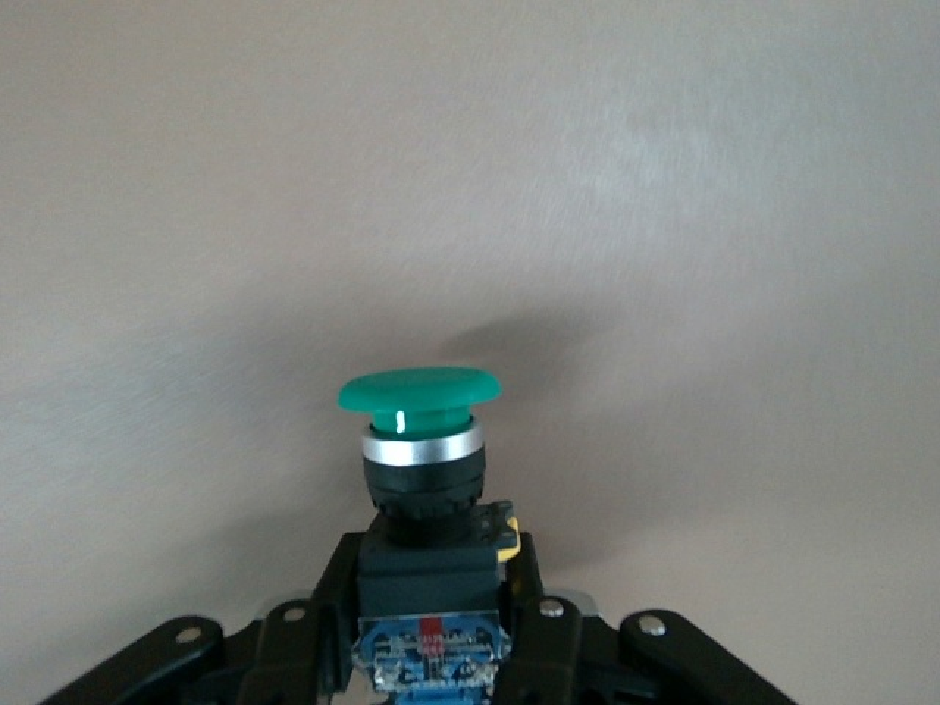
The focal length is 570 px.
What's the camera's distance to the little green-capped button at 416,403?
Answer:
13 centimeters
